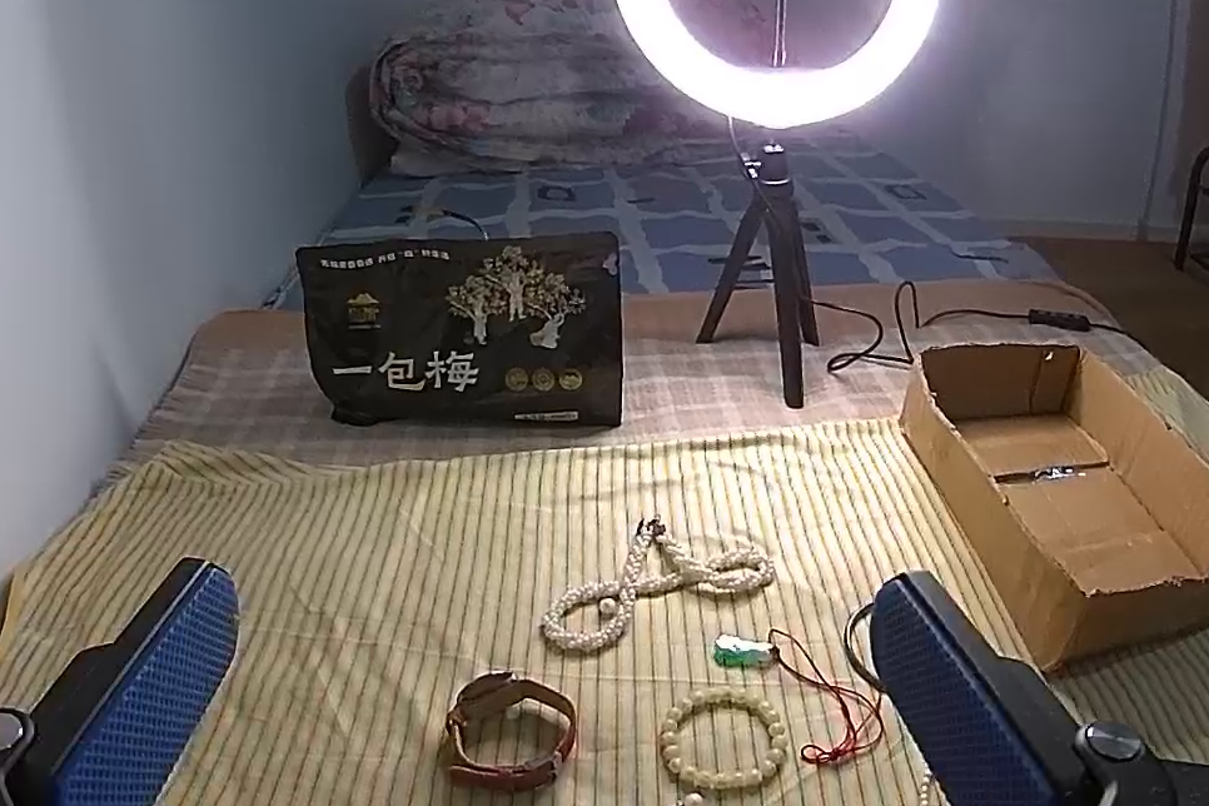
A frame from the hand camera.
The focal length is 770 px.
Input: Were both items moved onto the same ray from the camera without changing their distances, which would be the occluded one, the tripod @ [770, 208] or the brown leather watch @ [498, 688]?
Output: The tripod
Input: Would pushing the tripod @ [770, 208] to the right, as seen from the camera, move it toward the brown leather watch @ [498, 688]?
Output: No
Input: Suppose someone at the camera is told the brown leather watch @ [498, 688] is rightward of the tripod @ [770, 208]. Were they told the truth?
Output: No
